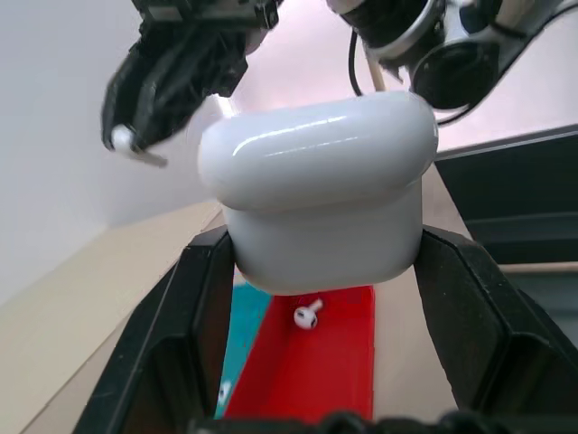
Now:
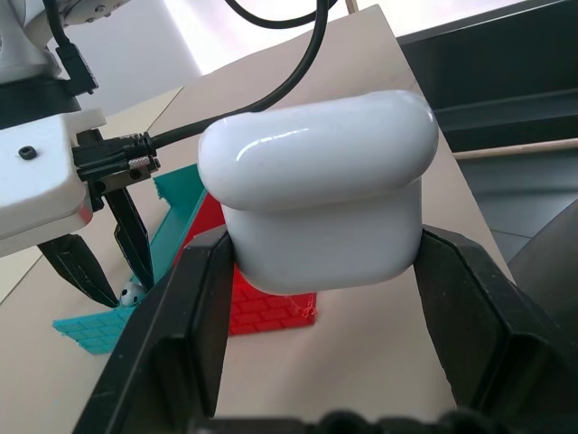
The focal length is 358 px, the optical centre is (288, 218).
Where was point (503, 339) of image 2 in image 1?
on the gripper
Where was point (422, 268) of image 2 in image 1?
on the gripper
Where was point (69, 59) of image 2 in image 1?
moved
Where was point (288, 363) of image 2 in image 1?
out of view
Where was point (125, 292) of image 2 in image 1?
hidden
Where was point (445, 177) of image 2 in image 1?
hidden
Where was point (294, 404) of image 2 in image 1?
out of view
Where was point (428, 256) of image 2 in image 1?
on the gripper
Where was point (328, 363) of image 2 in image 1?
out of view
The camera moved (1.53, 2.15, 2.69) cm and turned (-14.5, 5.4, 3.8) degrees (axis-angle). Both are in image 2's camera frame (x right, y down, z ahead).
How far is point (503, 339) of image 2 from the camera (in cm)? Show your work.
Same point in image 1: it moves with the camera, so can't triangulate
Estimated depth ~ 5.9 cm
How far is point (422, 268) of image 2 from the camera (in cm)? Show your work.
Same point in image 1: it moves with the camera, so can't triangulate
Estimated depth ~ 8.9 cm
